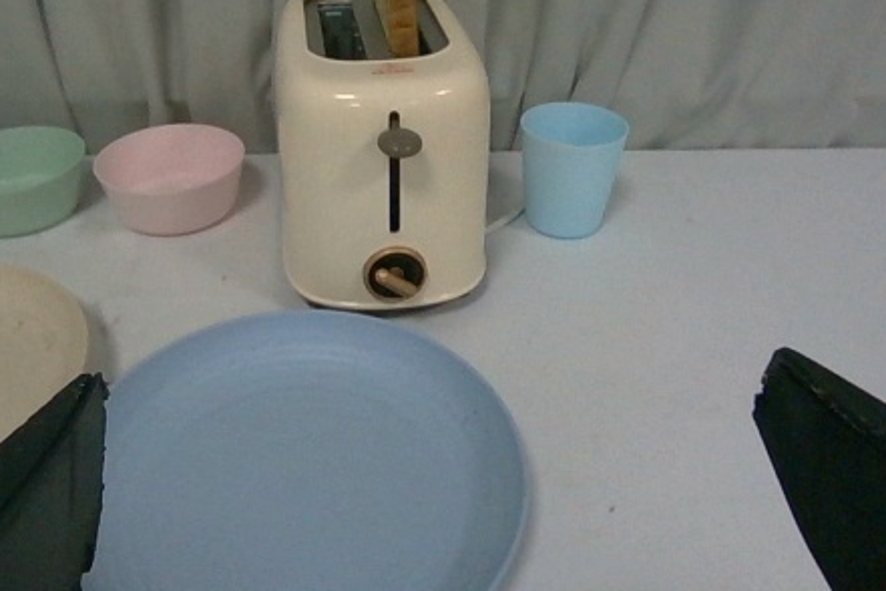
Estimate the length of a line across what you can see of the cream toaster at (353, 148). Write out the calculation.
Physical size ≈ 12.4 cm
Endpoints: (280, 148), (487, 148)
Apparent size = 487 - 280 = 207 px
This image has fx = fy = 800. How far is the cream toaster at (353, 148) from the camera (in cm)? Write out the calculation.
Depth = focal length × physical size / apparent size = 800 × 12.4 / 207 = 47.9 cm
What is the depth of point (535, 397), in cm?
45.9
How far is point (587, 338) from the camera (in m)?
0.502
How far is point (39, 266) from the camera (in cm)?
58.3
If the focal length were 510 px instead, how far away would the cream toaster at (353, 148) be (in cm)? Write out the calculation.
Depth = focal length × physical size / apparent size = 510 × 12.4 / 207 = 30.6 cm
